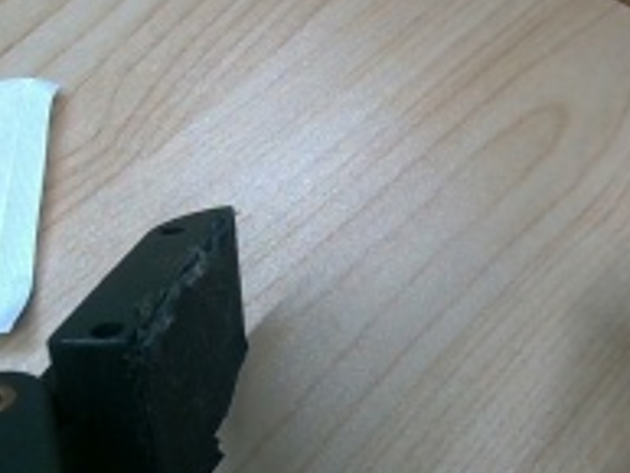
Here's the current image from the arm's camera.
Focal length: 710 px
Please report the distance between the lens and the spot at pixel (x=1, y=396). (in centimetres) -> 7 cm
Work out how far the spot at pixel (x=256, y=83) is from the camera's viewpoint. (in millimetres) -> 131 mm
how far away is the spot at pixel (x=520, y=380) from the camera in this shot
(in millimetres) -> 99 mm
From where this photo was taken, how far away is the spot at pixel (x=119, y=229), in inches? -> 5 in
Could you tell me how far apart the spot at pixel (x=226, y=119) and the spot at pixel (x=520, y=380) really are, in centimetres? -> 7 cm
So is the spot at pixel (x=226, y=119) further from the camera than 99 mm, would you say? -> yep
